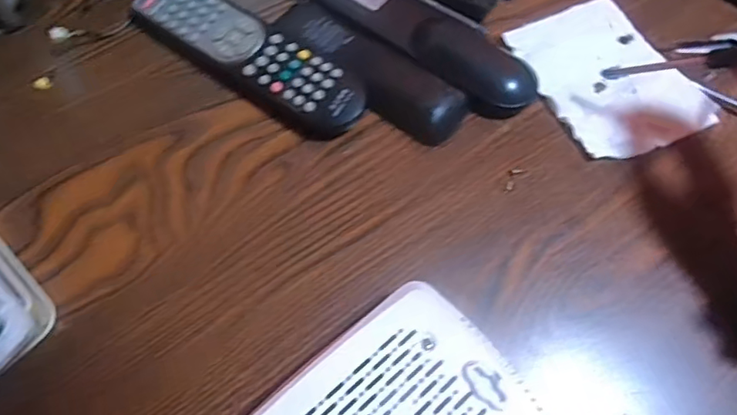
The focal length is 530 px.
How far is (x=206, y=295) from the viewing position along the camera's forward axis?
31.9 centimetres

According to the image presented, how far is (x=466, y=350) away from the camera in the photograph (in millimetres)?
283

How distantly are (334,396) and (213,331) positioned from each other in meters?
0.086

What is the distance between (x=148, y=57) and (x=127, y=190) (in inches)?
4.42

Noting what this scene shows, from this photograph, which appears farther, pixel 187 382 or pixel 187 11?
pixel 187 11

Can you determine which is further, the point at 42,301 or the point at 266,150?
the point at 266,150

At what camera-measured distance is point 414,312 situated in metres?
0.290

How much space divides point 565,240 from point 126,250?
274mm

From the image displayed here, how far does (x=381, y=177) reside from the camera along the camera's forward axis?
14.04 inches

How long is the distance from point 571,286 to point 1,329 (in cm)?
31.6

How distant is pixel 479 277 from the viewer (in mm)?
333

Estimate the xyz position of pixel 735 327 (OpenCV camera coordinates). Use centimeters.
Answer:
(21.8, 7.1, 32.8)

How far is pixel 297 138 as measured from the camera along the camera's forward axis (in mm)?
362

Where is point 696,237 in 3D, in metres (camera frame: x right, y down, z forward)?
(0.209, 0.019, 0.348)

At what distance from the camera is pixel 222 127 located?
0.361 meters

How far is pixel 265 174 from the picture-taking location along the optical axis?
35.3 cm

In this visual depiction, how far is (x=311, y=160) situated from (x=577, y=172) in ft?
0.589

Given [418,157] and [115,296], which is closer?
[115,296]

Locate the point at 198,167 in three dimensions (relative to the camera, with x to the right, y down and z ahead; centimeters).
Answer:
(-11.2, -2.6, 34.7)

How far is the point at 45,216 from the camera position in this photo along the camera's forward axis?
32.7 cm

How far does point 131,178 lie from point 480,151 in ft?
0.761
